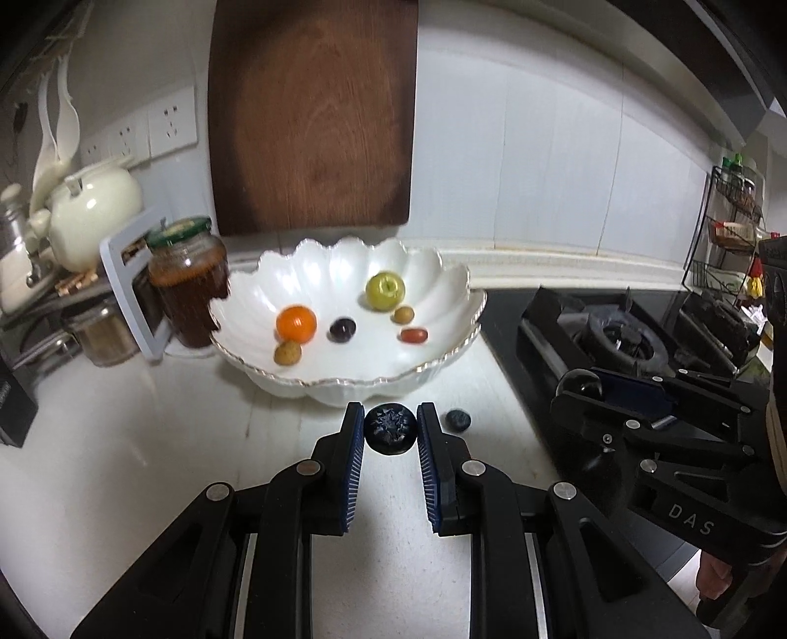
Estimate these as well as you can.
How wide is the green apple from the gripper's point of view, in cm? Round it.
About 5cm
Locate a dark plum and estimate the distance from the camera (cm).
(342, 330), 31cm
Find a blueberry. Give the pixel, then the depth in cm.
(391, 429), 11cm
